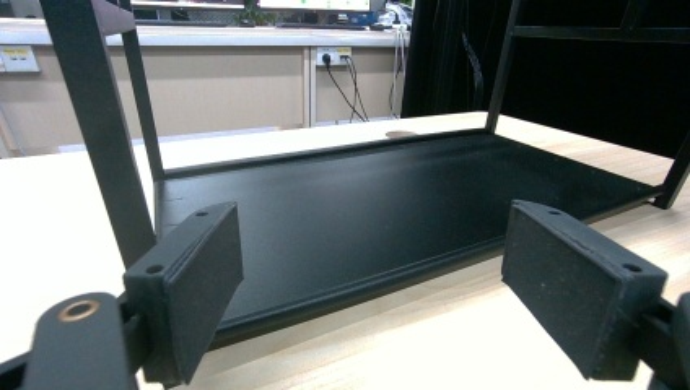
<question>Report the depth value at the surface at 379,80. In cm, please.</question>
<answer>It's roughly 156 cm from the lens.</answer>
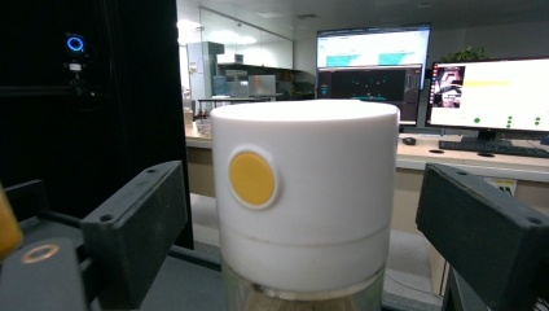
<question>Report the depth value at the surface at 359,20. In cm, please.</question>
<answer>It's roughly 520 cm from the lens.</answer>
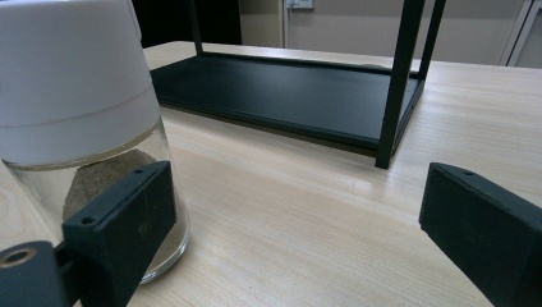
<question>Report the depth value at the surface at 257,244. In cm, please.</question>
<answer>It's roughly 17 cm from the lens.</answer>
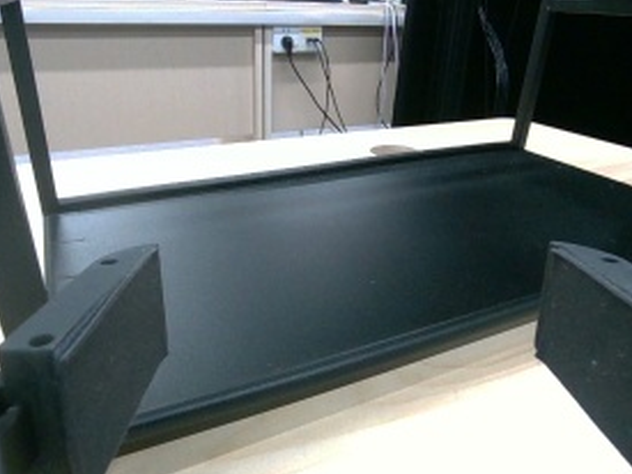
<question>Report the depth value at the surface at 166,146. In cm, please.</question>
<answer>It's roughly 138 cm from the lens.</answer>
